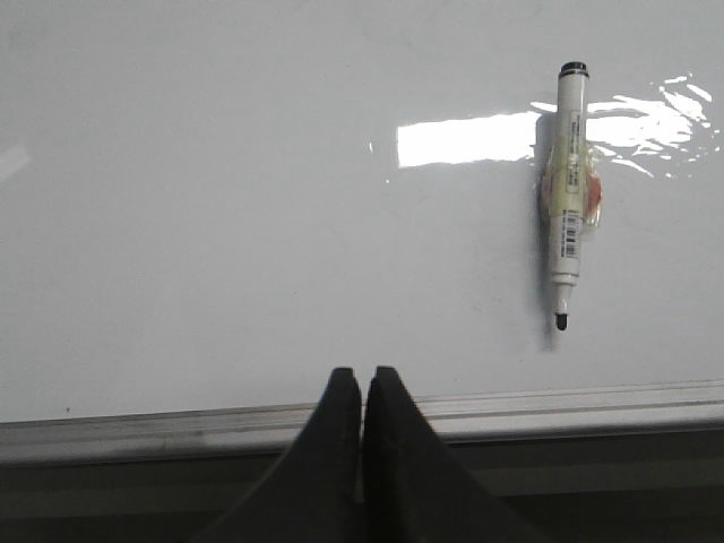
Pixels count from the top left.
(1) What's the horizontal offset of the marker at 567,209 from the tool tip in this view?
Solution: 10.1 cm to the right.
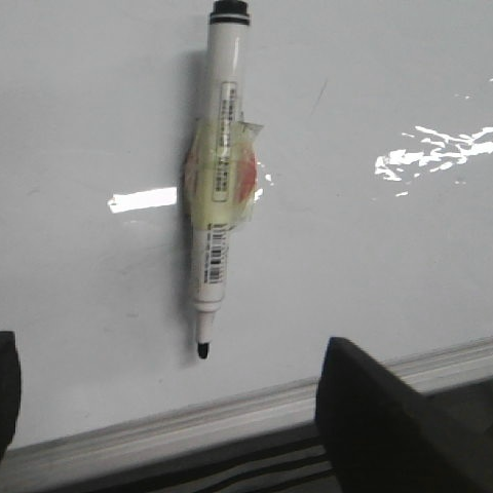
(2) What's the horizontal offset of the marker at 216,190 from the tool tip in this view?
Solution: 1.8 cm to the right.
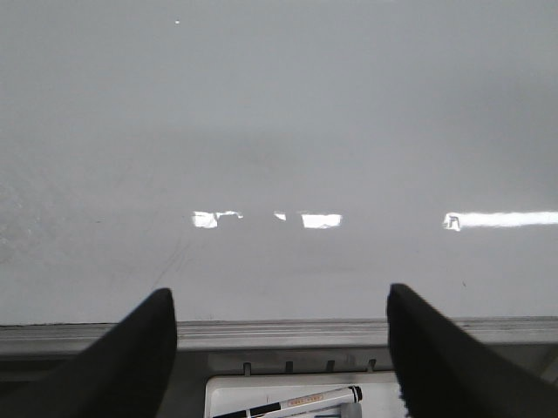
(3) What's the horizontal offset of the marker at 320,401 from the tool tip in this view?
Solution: 3.9 cm to the right.
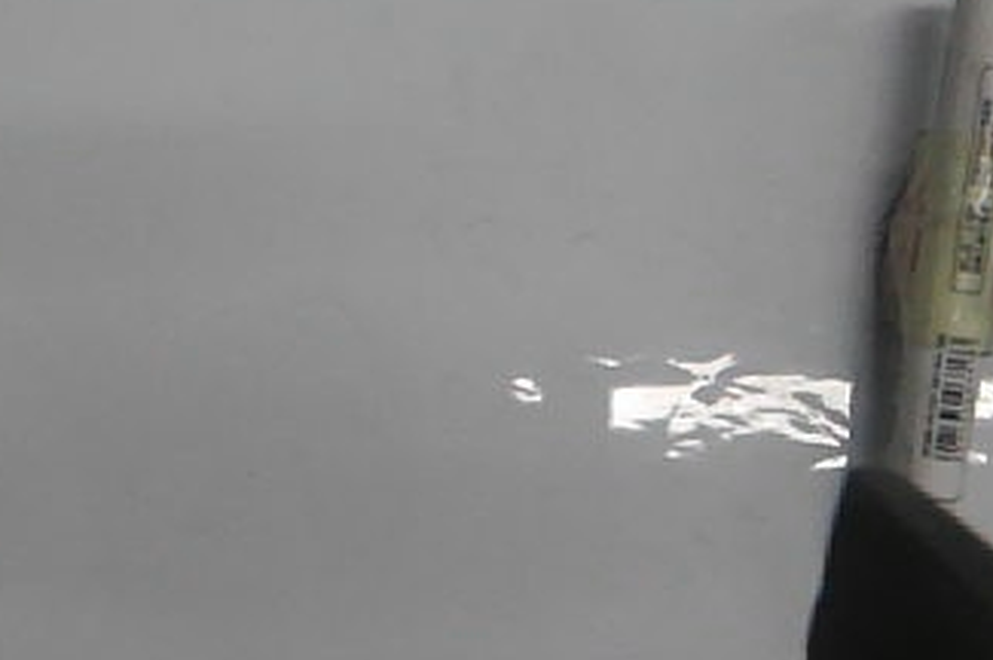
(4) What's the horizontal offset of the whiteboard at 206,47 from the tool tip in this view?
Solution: 3.7 cm to the left.
